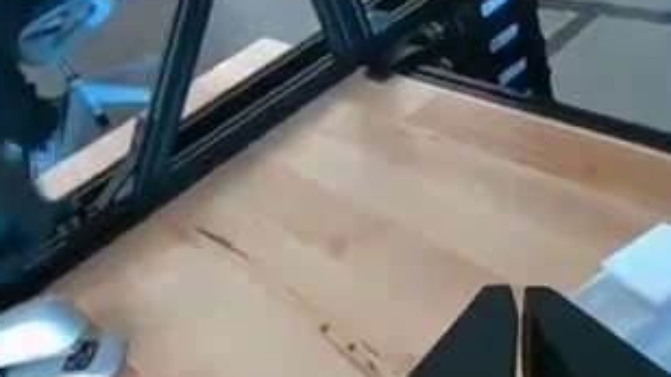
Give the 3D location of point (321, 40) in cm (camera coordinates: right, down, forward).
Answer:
(-1.1, -14.3, 69.4)

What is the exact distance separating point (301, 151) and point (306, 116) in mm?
57

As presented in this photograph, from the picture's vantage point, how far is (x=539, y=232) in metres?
0.425

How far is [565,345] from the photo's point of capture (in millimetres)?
80

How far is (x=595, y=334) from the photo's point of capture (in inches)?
3.19

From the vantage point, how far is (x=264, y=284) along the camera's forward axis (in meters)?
0.483

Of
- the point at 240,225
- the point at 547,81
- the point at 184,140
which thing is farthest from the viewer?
the point at 547,81

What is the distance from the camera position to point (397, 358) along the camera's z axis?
0.391 m

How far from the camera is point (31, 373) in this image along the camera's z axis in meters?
0.480

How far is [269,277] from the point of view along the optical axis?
1.601 feet

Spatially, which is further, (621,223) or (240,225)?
(240,225)

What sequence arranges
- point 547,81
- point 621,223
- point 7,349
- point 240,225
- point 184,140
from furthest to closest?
point 547,81 > point 184,140 > point 240,225 > point 7,349 > point 621,223

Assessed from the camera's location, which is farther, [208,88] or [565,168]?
[208,88]

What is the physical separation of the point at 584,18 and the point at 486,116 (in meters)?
1.870

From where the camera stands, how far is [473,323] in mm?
86

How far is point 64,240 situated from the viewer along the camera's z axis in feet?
1.895

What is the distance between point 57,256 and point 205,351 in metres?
0.182

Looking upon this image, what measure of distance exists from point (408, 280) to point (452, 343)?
14.10 inches

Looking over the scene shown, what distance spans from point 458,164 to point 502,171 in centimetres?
3.7

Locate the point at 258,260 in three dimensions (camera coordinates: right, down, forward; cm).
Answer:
(-5.1, 5.0, 50.7)

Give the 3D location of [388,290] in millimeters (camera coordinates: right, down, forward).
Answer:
(34, 63, 435)

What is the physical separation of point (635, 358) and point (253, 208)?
49.8 centimetres

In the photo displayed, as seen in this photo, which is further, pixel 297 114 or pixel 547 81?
pixel 547 81
